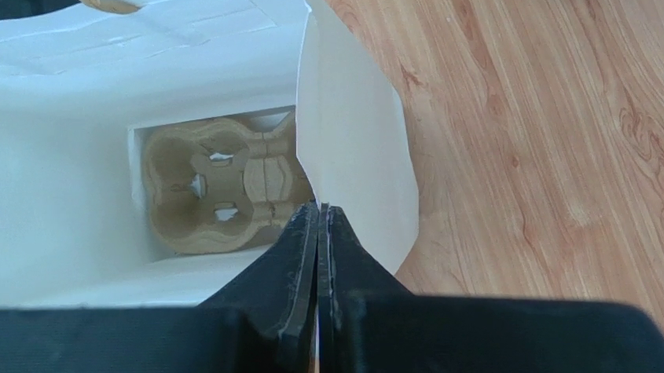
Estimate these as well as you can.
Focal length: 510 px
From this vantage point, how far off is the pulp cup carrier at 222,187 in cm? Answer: About 41.8 centimeters.
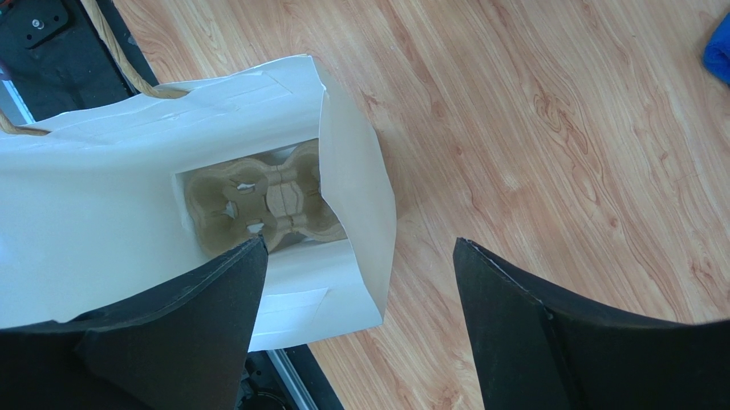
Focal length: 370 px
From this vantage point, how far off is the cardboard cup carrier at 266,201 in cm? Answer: About 41.0 centimeters.
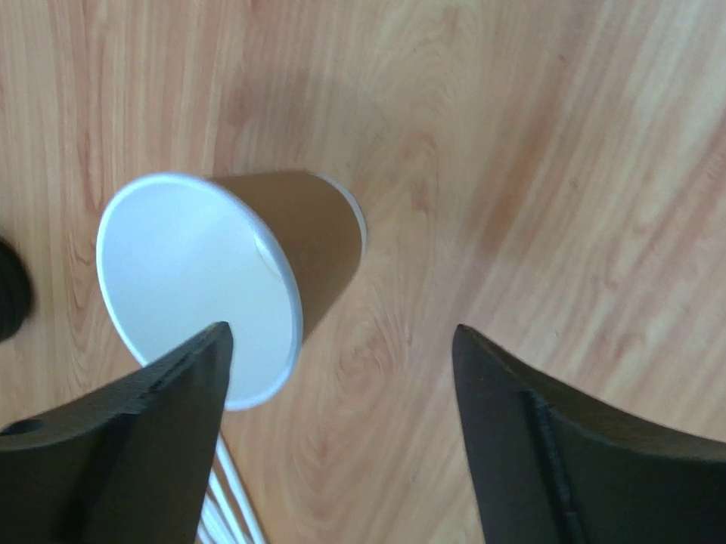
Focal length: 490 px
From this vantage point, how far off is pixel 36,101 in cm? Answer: About 29.2 centimeters.
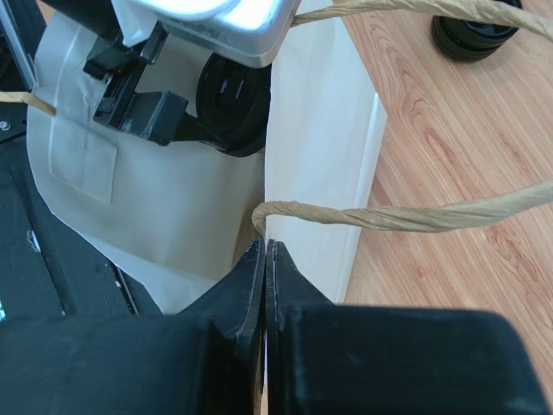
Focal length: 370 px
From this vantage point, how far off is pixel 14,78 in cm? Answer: About 43.0 centimeters.
